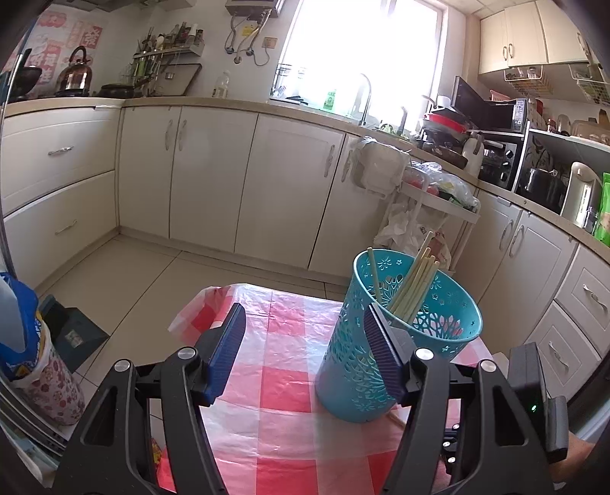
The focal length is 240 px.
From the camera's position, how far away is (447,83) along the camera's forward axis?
114.5 centimetres

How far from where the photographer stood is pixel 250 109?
2.753 ft

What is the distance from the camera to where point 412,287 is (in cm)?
22.9

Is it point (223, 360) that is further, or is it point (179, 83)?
point (179, 83)

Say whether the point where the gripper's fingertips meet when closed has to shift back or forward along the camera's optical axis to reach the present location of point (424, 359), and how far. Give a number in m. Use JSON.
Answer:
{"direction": "back", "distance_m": 0.061}

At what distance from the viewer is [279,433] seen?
176mm

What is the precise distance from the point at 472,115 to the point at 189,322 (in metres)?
1.798

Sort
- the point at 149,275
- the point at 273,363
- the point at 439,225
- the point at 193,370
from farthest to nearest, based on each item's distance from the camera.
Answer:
the point at 149,275
the point at 439,225
the point at 273,363
the point at 193,370

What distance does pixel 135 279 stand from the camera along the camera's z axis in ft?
2.788

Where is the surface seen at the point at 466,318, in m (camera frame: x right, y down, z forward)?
(0.156, 0.067, 0.178)

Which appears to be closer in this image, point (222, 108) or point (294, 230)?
point (222, 108)

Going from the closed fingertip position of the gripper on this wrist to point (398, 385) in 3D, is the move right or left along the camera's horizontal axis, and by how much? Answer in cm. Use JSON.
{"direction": "right", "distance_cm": 3.4}

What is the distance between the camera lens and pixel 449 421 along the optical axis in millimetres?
199

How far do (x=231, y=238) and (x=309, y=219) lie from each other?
388mm

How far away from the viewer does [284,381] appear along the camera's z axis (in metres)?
0.236

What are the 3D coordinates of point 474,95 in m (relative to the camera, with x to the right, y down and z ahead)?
(1.141, -1.012, 0.992)

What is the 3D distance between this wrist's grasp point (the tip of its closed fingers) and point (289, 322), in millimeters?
210

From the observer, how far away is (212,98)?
31.72 inches

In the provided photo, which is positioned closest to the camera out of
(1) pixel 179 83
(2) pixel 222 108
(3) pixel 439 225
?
(3) pixel 439 225

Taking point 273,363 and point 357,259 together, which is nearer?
point 357,259

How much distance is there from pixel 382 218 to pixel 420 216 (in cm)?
23.7

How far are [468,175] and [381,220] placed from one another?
54.5 centimetres

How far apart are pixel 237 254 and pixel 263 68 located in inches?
46.62

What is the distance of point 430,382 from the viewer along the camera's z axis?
0.059 meters

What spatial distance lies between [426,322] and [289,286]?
950 mm

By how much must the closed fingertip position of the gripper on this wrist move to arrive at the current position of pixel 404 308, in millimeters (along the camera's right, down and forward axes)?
(106, 29, 94)

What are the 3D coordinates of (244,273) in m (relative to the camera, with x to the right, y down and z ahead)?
(-0.291, 0.128, 1.138)
